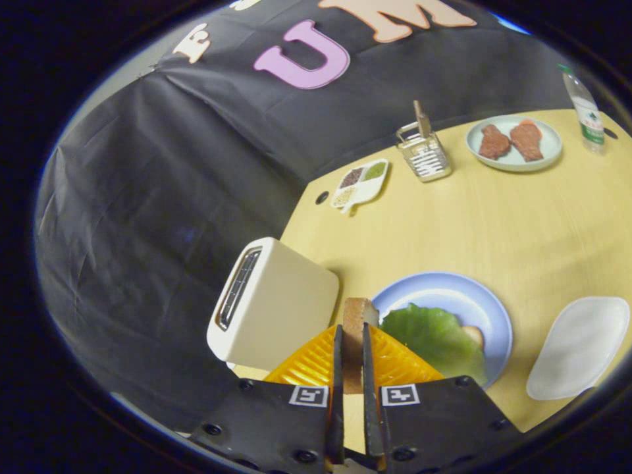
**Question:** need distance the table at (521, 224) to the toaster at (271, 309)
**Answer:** 37.5 centimetres

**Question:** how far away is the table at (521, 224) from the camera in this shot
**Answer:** 19.4 centimetres

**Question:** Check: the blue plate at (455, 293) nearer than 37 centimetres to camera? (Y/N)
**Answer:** Y

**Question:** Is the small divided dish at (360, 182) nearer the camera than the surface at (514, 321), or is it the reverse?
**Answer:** The surface at (514, 321)

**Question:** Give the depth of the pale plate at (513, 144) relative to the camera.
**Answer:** 23.6 centimetres

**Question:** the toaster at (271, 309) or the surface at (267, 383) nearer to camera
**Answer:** The surface at (267, 383)

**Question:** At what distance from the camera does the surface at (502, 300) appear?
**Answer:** 17.2 centimetres

